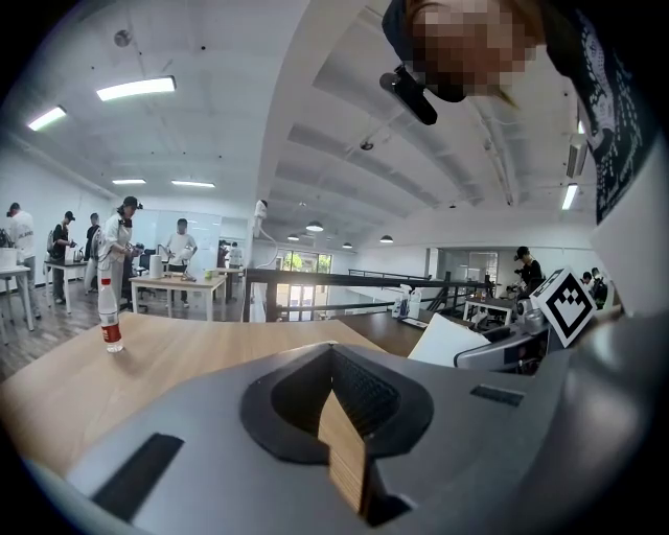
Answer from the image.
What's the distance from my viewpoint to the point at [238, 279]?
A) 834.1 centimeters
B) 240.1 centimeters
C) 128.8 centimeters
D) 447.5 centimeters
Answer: D)
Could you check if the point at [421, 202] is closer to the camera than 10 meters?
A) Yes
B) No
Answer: A)
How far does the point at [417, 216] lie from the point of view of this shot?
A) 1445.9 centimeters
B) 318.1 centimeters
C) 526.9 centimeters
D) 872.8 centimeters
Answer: C)
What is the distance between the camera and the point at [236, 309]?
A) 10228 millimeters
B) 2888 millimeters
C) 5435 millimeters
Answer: B)
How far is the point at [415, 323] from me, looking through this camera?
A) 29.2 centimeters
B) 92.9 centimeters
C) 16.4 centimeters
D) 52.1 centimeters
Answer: B)
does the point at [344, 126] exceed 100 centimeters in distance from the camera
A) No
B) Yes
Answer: B)
